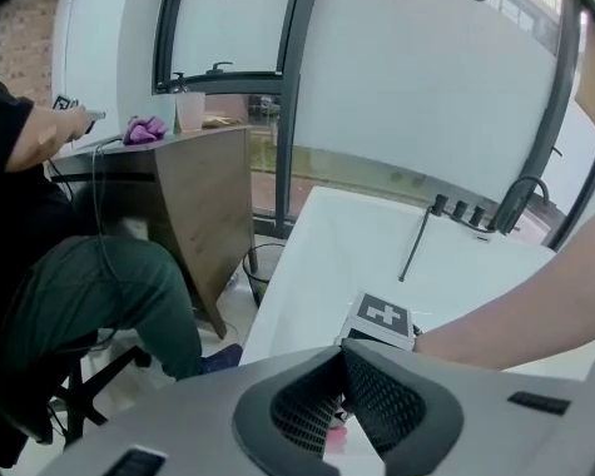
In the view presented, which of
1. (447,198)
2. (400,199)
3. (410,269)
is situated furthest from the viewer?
(400,199)

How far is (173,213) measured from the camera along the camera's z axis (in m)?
0.438

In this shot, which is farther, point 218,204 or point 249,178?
point 249,178

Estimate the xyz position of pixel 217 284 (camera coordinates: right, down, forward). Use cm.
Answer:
(-27.9, 15.6, 63.4)

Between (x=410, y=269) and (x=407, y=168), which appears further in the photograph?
(x=407, y=168)

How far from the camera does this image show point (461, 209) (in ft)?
1.564

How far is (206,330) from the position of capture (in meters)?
0.712

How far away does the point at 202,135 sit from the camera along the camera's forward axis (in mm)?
466

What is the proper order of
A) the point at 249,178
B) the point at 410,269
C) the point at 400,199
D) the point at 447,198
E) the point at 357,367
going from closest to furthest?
the point at 357,367, the point at 447,198, the point at 410,269, the point at 249,178, the point at 400,199

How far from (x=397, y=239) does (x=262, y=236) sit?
0.837 m

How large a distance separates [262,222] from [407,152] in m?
0.889

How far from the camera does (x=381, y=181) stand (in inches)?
35.60

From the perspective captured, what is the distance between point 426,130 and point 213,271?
1.081m

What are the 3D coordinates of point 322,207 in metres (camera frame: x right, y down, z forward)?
(0.075, -0.095, 0.575)

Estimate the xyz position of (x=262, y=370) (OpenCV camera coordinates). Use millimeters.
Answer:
(-18, 58, 74)

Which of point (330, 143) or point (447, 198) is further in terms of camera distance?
point (330, 143)

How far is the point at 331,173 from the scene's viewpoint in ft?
3.141

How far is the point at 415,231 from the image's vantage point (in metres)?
0.536

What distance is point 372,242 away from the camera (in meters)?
0.589

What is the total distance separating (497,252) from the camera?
0.476 metres

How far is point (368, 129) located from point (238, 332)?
1064mm

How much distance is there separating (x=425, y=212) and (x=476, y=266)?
0.342 m

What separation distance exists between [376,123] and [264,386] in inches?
39.29
